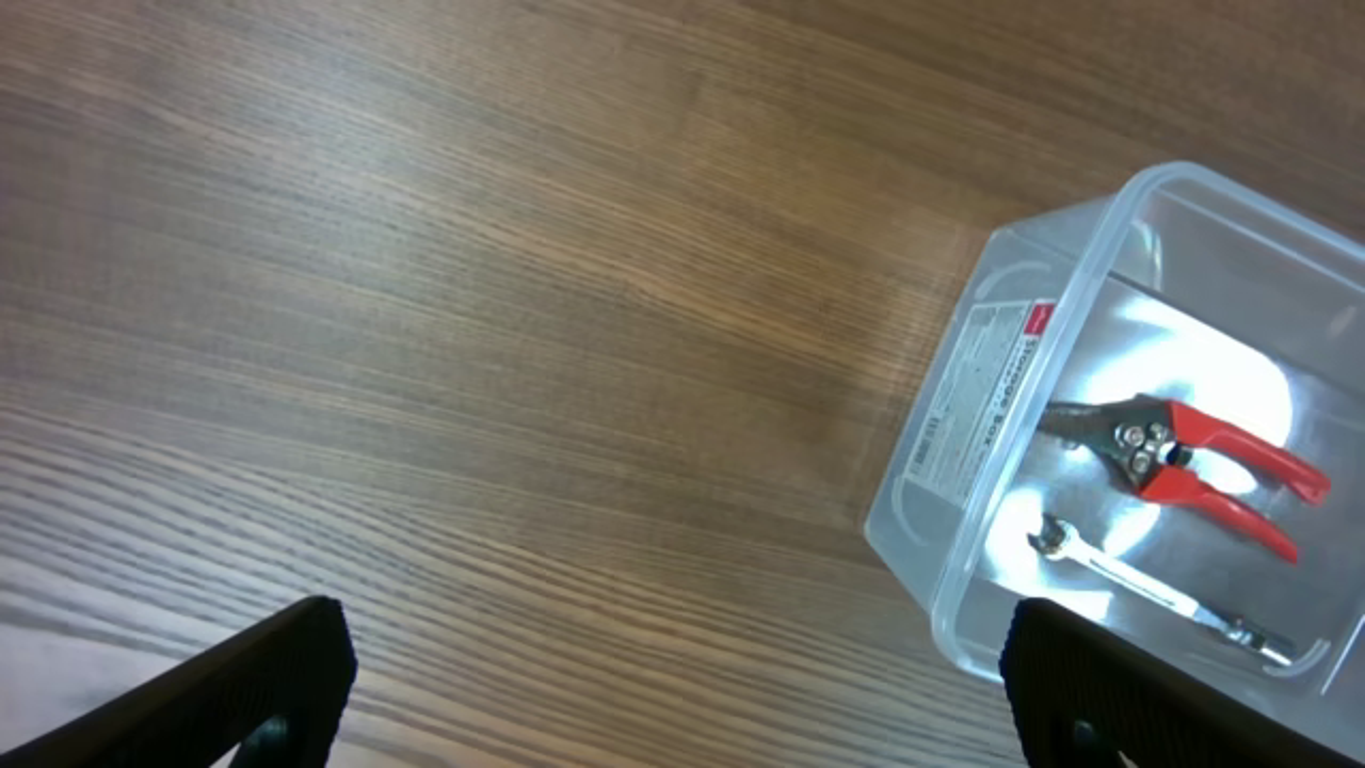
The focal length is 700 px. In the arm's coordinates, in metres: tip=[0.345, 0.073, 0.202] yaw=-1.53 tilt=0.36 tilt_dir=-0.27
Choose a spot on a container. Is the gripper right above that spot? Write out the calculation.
Container: at (1167, 291)
Spot straight below the gripper: (627, 405)
Offset right in the image ≈ 0.263 m
Offset up in the image ≈ 0.053 m
Image right, in the arm's axes = (cos(yaw), sin(yaw)) = (cos(-1.53), sin(-1.53)) = (0.041, -0.999)
Image up, in the arm's axes = (-sin(yaw), cos(yaw)) = (0.999, 0.041)
Move = offset right * image right + offset up * image up = 0.263 * (0.041, -0.999) + 0.053 * (0.999, 0.041) = (0.064, -0.261) m
Goal = tip + move = (0.345, 0.073) + (0.064, -0.261) = (0.409, -0.188) m
Distance to move = sqrt(0.064^2 + (-0.261)^2) = 0.269 m
Lined up (within 0.02 m)? 0.269 >= 0.02, so no
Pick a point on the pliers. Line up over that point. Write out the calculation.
Pliers: at (1144, 429)
Spot straight below the gripper: (627, 405)
Offset right in the image ≈ 0.249 m
Offset up in the image ≈ -0.013 m
Image right, in the arm's axes = (cos(yaw), sin(yaw)) = (cos(-1.53), sin(-1.53)) = (0.041, -0.999)
Image up, in the arm's axes = (-sin(yaw), cos(yaw)) = (0.999, 0.041)
Move = offset right * image right + offset up * image up = 0.249 * (0.041, -0.999) + (-0.013) * (0.999, 0.041) = (-0.003, -0.249) m
Goal = tip + move = (0.345, 0.073) + (-0.003, -0.249) = (0.342, -0.176) m
Distance to move = sqrt((-0.003)^2 + (-0.249)^2) = 0.249 m
Lined up to begin with (within 0.02 m)? 0.249 >= 0.02, so no
